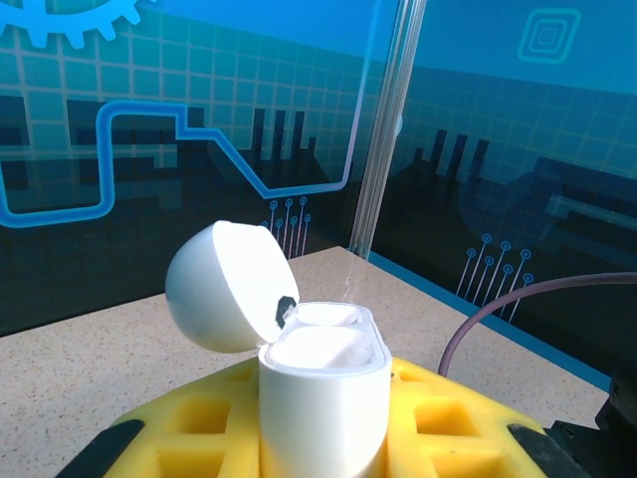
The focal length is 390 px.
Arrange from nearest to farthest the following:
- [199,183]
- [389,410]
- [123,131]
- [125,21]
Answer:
[389,410] → [125,21] → [123,131] → [199,183]

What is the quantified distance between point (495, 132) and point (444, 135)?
98 mm

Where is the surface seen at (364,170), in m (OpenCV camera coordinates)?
(0.104, -0.152, 0.870)

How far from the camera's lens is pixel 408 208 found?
0.84 m

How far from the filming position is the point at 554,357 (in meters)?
0.65

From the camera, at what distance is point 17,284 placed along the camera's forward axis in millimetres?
479

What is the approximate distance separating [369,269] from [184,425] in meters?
0.77

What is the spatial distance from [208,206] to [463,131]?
1.587 feet

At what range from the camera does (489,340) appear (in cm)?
64.7

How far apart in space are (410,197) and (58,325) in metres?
0.67

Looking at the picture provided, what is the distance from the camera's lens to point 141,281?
0.60 metres

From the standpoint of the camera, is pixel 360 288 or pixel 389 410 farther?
pixel 360 288

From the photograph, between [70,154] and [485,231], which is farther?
[485,231]

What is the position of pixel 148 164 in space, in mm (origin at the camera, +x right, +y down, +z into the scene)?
(-237, -103, 538)

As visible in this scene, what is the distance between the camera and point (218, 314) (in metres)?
0.06

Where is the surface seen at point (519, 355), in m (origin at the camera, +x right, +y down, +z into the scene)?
(0.323, 0.187, 0.619)

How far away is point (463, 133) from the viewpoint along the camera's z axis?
0.72 metres

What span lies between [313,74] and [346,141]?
16.5cm

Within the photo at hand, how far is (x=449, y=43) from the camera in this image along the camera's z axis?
28.13 inches

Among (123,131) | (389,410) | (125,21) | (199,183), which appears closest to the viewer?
(389,410)

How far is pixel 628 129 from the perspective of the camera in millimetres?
551

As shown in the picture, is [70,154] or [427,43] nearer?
[70,154]

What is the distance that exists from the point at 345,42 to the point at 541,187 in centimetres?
42.4
